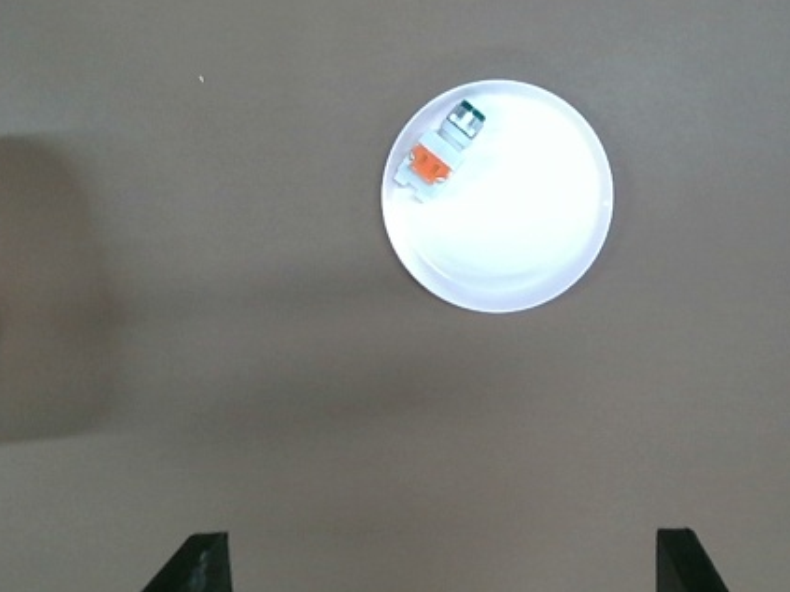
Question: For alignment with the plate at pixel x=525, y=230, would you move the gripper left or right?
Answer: right

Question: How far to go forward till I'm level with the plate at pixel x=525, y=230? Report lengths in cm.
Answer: 44 centimetres

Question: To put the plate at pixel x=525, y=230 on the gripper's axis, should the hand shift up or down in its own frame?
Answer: up

